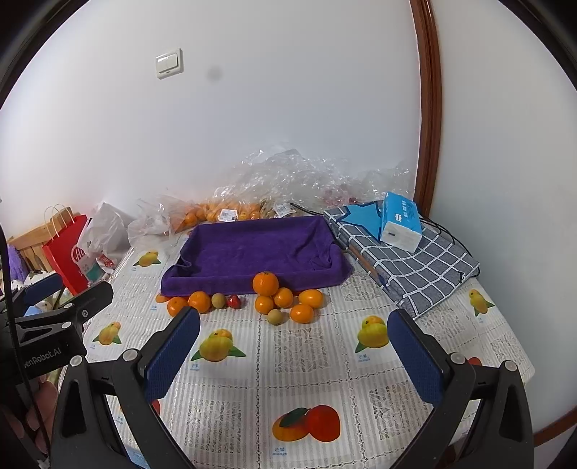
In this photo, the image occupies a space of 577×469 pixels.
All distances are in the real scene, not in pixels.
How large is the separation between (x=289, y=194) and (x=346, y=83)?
1.257ft

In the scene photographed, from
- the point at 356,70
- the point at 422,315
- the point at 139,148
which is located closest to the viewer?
the point at 422,315

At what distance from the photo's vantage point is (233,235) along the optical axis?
1.796 ft

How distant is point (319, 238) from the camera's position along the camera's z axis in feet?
1.640

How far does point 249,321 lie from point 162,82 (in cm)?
70.9

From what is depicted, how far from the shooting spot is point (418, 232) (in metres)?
0.411

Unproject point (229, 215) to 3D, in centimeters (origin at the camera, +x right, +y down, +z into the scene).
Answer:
(-16.6, -5.4, 60.8)

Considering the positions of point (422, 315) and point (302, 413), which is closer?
point (302, 413)

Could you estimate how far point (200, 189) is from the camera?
67.9cm

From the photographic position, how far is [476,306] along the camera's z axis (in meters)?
0.293

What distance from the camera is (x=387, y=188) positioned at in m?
0.638

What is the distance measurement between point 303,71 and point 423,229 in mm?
543

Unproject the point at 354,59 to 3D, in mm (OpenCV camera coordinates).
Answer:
(190, -521, 485)

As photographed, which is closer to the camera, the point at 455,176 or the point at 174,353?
the point at 174,353

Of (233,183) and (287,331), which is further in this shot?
(233,183)

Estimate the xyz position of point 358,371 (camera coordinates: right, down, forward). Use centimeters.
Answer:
(9.4, 18.4, 24.8)

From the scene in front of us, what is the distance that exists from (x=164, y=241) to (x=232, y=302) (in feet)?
1.111

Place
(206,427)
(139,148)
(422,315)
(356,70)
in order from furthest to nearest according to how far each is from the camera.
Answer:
(139,148)
(356,70)
(422,315)
(206,427)

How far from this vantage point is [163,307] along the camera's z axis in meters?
0.366

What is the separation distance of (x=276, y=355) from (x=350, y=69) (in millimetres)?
725

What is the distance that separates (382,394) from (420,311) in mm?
150

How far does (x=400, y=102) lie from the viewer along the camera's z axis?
550 millimetres

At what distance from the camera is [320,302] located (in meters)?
0.345
